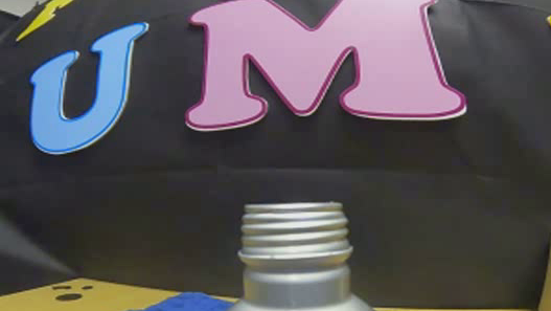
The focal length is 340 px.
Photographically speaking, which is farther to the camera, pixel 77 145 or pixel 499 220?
pixel 77 145

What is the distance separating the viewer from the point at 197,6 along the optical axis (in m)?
0.50

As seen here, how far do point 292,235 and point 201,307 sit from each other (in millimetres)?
387

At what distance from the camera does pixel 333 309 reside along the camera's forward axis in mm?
79

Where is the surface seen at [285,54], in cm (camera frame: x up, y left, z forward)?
(16.3, -1.2, 45.5)

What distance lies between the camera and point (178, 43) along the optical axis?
501mm

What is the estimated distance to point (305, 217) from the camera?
8.7 centimetres

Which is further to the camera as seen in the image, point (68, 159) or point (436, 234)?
point (68, 159)

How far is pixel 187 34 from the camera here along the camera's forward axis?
1.632 ft

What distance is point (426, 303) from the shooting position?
0.42m

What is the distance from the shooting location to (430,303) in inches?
16.40

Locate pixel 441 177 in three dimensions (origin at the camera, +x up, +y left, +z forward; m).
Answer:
(-0.022, -0.217, 0.401)

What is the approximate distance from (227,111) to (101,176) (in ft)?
0.88

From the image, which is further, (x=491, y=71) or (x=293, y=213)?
(x=491, y=71)

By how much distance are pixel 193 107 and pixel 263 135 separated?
0.397 feet

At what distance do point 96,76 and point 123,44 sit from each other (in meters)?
0.08

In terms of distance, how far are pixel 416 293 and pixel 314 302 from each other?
1.427 feet

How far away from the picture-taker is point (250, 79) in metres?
0.47

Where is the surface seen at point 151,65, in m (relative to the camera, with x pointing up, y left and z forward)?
(0.181, 0.202, 0.513)

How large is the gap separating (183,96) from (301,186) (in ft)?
0.78

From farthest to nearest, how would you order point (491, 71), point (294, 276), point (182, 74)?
1. point (182, 74)
2. point (491, 71)
3. point (294, 276)

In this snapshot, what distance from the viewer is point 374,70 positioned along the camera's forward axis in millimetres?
422

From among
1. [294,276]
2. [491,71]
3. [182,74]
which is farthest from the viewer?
[182,74]
